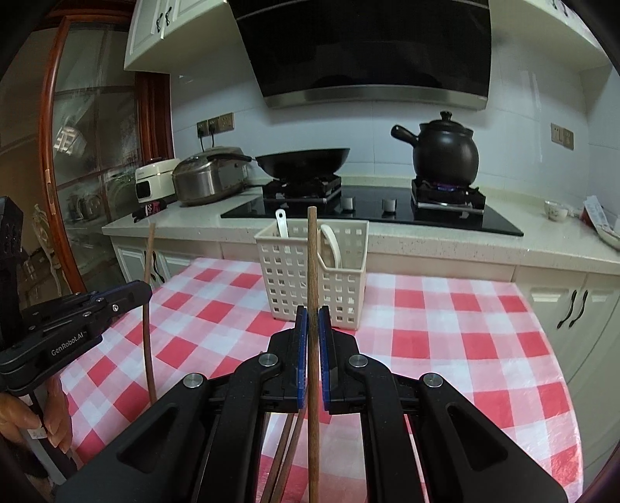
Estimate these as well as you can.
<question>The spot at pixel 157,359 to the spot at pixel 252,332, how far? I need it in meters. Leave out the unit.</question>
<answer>0.167</answer>
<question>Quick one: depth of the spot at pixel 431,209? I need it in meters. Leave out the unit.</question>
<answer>0.574</answer>
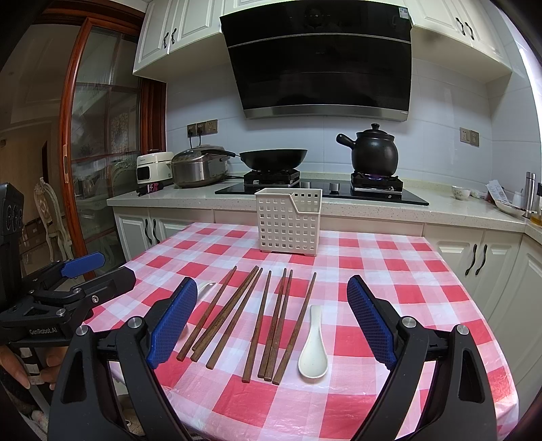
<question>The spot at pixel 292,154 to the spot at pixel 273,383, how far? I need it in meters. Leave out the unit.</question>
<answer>0.781</answer>
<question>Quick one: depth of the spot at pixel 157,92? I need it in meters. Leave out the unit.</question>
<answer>1.219</answer>
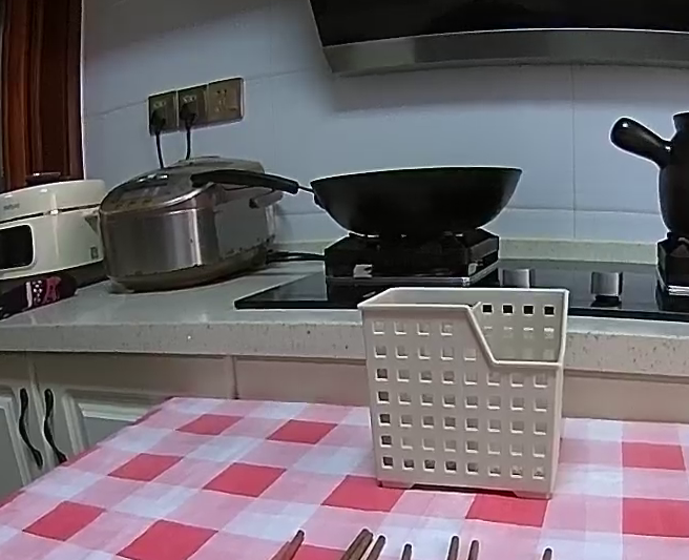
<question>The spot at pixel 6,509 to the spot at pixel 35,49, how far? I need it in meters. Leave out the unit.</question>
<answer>1.373</answer>
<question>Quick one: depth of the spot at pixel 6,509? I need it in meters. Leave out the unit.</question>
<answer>0.492</answer>
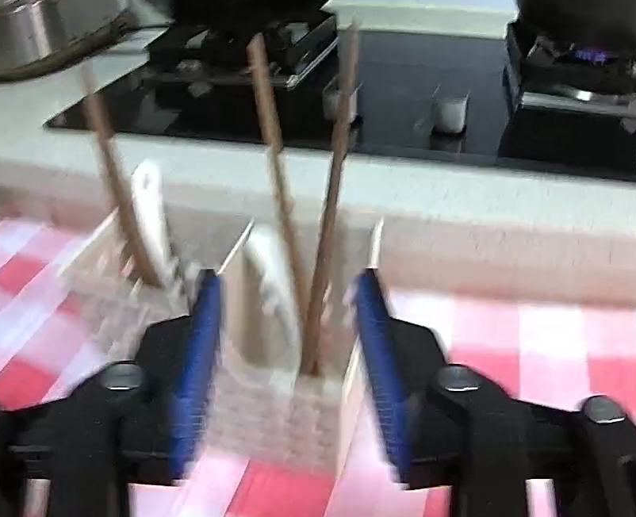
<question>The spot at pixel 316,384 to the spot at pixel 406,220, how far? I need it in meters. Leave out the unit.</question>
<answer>0.167</answer>
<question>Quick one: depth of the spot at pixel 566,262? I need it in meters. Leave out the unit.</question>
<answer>0.335</answer>
